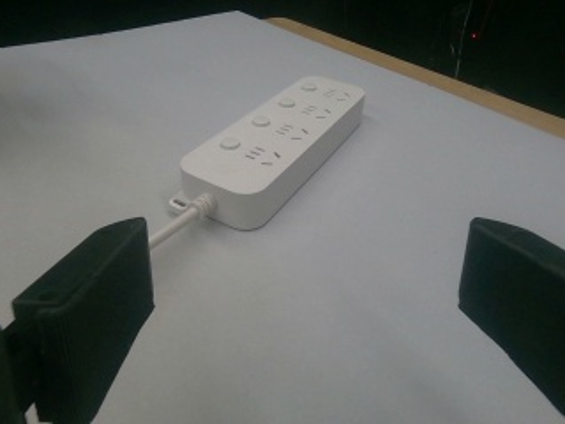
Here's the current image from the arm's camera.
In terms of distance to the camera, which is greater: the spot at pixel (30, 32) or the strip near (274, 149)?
the spot at pixel (30, 32)
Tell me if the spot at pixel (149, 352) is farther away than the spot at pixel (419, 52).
no
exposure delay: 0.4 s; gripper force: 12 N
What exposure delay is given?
0.4 s
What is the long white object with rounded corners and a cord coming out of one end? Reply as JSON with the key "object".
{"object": "power strip"}
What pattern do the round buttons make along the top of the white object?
The four round buttons form a single evenly spaced row along its length.
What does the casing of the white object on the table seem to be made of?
It seems to be made of smooth, hard plastic.
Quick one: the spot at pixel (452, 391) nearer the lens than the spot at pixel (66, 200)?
yes
